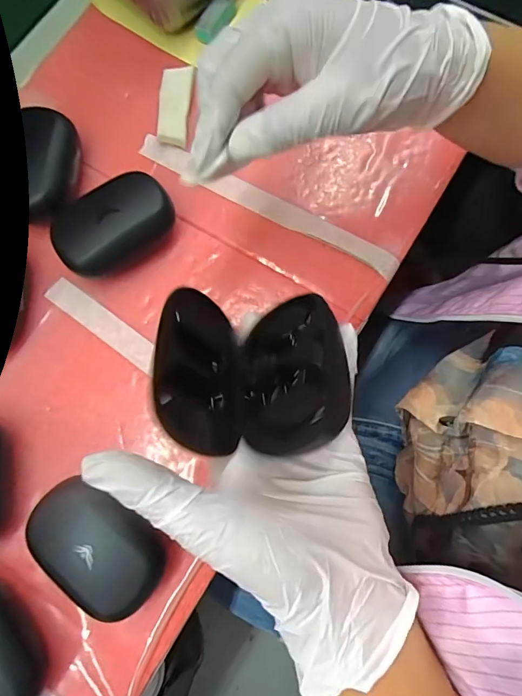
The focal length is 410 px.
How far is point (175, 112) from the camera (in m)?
0.317
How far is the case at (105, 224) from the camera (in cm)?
29.4
